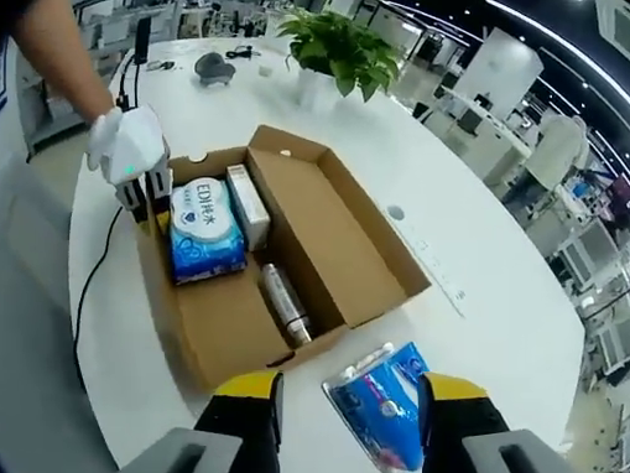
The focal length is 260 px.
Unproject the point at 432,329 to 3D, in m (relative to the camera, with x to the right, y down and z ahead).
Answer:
(0.184, 0.146, 0.361)

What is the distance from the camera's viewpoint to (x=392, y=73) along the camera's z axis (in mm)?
607

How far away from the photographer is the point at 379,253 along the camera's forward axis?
1.232 ft

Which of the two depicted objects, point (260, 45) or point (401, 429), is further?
point (260, 45)

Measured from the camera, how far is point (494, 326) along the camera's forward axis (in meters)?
0.403

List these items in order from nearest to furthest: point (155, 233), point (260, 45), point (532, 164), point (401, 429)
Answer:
point (401, 429) < point (155, 233) < point (260, 45) < point (532, 164)

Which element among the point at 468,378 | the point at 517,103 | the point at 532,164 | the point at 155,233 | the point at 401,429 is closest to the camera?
the point at 401,429

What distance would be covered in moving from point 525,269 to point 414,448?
0.658 m

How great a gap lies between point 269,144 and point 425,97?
15.605 feet

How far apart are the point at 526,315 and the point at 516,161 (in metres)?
2.870

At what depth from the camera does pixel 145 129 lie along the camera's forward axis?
0.689 ft

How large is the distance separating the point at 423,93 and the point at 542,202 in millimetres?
3093

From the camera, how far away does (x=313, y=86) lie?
25.62 inches

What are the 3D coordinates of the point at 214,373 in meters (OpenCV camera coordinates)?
(-0.116, 0.148, 0.246)

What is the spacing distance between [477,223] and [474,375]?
0.437m

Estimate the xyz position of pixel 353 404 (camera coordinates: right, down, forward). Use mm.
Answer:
(38, 181, 239)

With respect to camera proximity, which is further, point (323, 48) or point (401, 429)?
point (323, 48)

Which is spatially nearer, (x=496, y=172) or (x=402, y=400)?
(x=402, y=400)

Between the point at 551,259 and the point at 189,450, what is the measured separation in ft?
9.893

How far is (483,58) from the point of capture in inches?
138.85

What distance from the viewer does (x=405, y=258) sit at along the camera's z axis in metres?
0.351

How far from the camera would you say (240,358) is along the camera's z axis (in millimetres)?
267

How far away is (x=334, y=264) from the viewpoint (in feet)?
0.981
